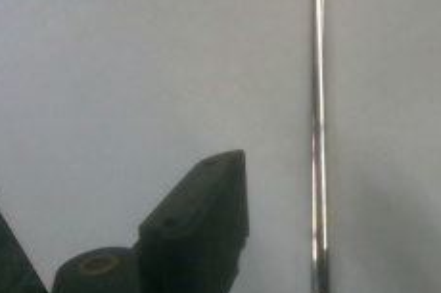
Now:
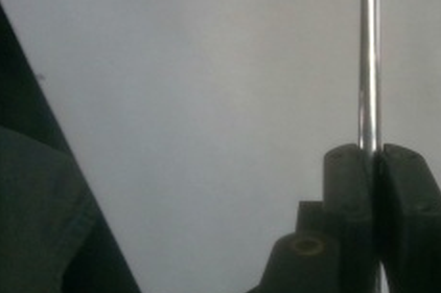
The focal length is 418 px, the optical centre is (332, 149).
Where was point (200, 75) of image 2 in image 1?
[140, 82]
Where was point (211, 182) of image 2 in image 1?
hidden
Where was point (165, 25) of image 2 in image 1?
[94, 29]
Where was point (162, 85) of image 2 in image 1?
[95, 99]
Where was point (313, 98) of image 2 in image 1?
[280, 91]
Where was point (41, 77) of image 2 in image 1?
out of view
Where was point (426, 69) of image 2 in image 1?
[414, 40]
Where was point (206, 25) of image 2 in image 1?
[142, 22]
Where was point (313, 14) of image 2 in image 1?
out of view
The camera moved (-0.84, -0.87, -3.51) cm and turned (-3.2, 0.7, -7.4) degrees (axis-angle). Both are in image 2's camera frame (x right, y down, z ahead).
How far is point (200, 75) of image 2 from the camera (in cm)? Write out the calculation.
Match in image 1: (140, 82)
Lens distortion: small
Corrected for the turn = (140, 82) rotated by (3.2, -0.7, 7.4) degrees = (143, 32)
Shift in x = 143 − 200 = -57 px
Pixels from centre = 143 − 332 = -189 px
Depth = (focal length × move right − pixels from centre × move ahead) ÷ shift = (418 × (-0.84) − (-189) × (-3.51)) ÷ (-57) = (-351.12 − 663.39) ÷ (-57) = -1014.51 ÷ (-57) = 17.8 cm
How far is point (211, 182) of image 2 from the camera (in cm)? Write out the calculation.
Match in image 1: hidden, so can't triangulate
Depth by eye ≈ 17.6 cm
